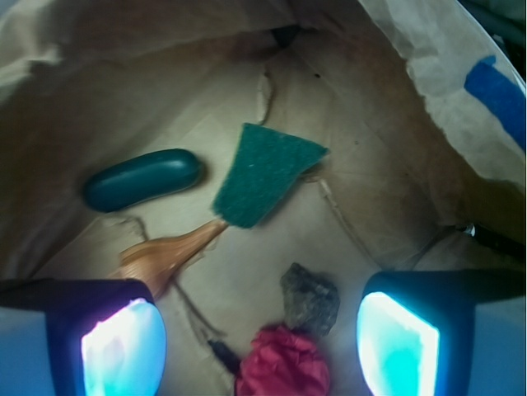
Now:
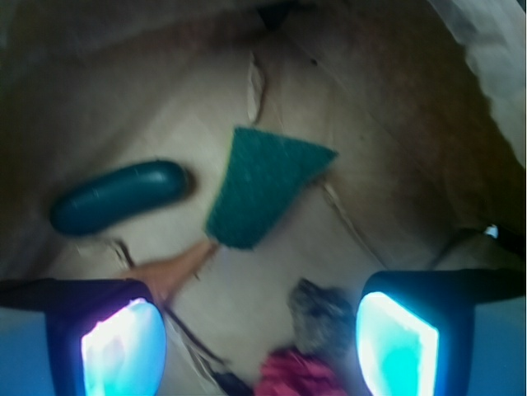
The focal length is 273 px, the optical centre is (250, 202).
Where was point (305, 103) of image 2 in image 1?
[307, 110]
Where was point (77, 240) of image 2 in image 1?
[103, 214]
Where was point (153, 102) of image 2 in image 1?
[178, 102]
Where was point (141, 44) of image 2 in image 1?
[172, 54]
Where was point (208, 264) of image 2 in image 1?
[213, 244]
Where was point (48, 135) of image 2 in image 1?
[89, 122]
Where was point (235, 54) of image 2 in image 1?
[249, 66]
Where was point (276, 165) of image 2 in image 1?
[275, 156]
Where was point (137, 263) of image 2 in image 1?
[151, 238]
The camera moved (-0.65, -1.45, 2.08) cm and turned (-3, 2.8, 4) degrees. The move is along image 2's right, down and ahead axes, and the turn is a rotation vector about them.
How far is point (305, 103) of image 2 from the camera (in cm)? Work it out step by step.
In image 1: (307, 110)
Lens distortion: small
Corrected for the turn = (307, 110) rotated by (3, -2.8, -4) degrees = (287, 91)
Disparity in x = 287 − 305 = -18 px
Pixels from centre = 287 − 250 = 37 px
Depth = (focal length × move right − pixels from centre × move ahead) / disparity = (273 × (-0.65) − 37 × 2.08) / (-18) = (-177.45 − 76.96) / (-18) = -254.41 / (-18) = 14.1 cm
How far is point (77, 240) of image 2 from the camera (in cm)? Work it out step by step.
In image 1: (103, 214)
Lens distortion: too large to triangulate
Estimated depth ≈ 14.1 cm
